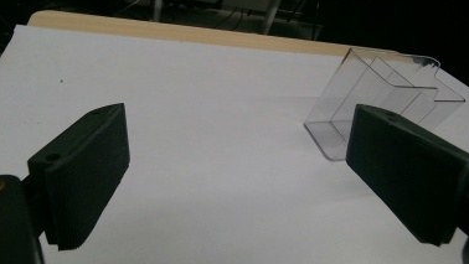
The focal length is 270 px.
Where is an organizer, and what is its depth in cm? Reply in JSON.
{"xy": [384, 79], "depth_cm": 22.2}
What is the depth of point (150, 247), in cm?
18.0
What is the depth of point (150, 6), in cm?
172.7
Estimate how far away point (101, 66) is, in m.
0.308
